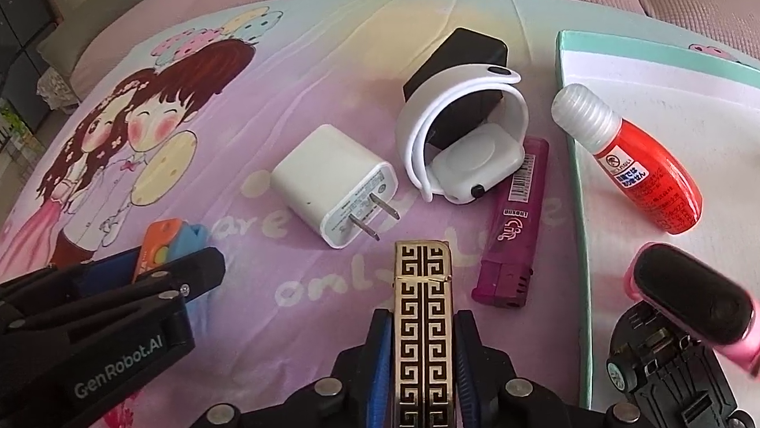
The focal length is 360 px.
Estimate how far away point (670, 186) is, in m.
0.11
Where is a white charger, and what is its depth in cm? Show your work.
Location: (334, 183)
Opposite edges: (306, 223), (375, 154)
Size in pixels = √((375 - 306)² + (223 - 154)²) = 98 px
Physical size ≈ 4.0 cm
Distance from the camera = focal length × physical size / size in pixels = 360 × 4.0 / 98 = 14.7 cm
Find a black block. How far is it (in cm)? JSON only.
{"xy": [459, 56], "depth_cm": 15.3}
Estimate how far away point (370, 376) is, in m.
0.08
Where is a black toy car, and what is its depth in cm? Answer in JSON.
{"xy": [678, 386], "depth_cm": 7.7}
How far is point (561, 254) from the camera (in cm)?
13.4
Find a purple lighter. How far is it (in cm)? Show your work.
Location: (514, 218)
Opposite edges: (492, 216), (538, 227)
Size in pixels = √((538 - 492)² + (227 - 216)²) = 47 px
Physical size ≈ 1.9 cm
Distance from the camera = focal length × physical size / size in pixels = 360 × 1.9 / 47 = 14.6 cm
